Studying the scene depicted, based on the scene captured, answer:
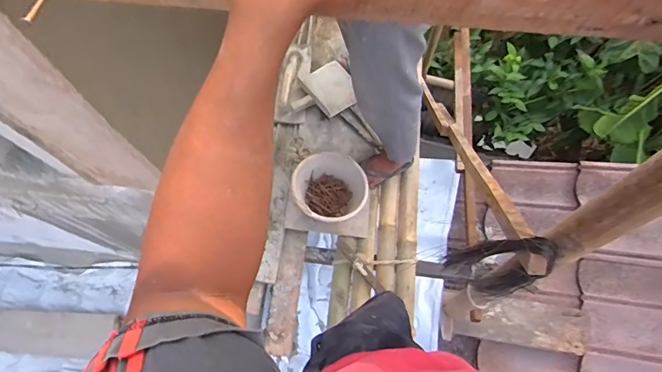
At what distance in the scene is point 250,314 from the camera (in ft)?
4.81

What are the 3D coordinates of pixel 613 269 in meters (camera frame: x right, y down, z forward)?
(1.259, 0.374, 1.912)

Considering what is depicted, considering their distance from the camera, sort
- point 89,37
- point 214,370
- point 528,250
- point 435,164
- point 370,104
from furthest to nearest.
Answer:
point 435,164
point 370,104
point 528,250
point 89,37
point 214,370

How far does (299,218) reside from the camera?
62.69 inches

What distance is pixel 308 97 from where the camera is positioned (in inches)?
67.24

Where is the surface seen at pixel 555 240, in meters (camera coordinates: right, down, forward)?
(0.485, 0.117, 0.927)

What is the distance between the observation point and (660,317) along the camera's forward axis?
180.6 cm

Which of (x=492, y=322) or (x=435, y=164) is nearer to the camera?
(x=492, y=322)

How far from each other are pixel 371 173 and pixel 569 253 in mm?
928

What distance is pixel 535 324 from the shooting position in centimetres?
187.3

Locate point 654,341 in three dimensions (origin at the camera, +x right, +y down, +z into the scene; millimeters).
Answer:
(1320, 638, 1753)

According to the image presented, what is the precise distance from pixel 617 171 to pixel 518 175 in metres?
0.44

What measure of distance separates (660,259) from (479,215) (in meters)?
0.78

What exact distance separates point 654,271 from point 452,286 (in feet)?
2.85

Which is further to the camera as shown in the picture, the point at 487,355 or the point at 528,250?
the point at 487,355

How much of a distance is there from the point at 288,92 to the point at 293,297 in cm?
79.6

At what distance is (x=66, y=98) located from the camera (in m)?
0.67

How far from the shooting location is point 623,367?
1.73m

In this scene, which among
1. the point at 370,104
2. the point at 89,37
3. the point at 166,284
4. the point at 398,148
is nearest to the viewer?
the point at 166,284

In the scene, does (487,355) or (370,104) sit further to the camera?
(487,355)

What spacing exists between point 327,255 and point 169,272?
1.37 meters

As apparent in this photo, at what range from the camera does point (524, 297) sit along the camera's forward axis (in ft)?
6.32

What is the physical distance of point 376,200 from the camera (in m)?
1.64
